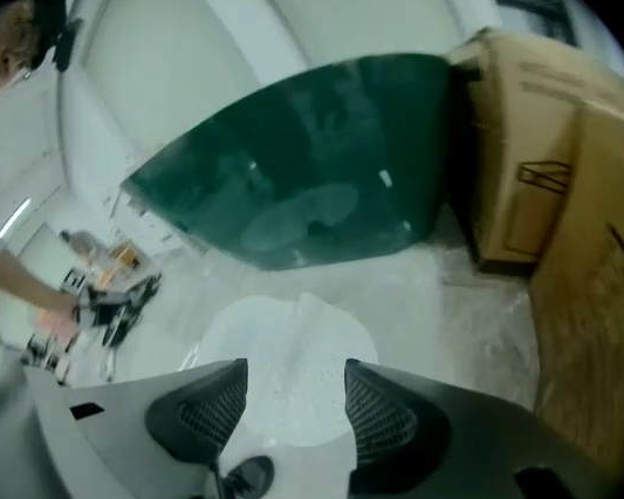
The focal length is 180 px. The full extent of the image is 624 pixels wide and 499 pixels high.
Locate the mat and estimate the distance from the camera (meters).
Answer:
(290, 360), 0.439 meters

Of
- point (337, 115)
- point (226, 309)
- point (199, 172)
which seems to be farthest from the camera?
point (226, 309)

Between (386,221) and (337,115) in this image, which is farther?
(386,221)

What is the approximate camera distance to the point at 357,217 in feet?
1.553

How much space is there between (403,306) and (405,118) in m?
0.433

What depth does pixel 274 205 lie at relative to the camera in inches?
18.17

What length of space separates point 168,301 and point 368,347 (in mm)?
1228

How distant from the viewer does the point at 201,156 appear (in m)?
0.351

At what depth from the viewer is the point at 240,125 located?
1.000 feet

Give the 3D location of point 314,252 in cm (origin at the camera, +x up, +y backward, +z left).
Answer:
(-1.0, -61.3, -0.8)

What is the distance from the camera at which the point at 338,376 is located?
1.208 feet

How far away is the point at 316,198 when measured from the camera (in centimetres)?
43.5

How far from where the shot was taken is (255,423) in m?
0.326

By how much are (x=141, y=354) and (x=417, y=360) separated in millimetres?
1362

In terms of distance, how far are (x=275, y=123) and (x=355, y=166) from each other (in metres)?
0.181

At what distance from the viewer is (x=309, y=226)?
516 millimetres

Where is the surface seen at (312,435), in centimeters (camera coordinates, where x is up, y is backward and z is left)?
(-41.6, -27.9, -1.3)

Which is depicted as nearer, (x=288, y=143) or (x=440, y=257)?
(x=288, y=143)
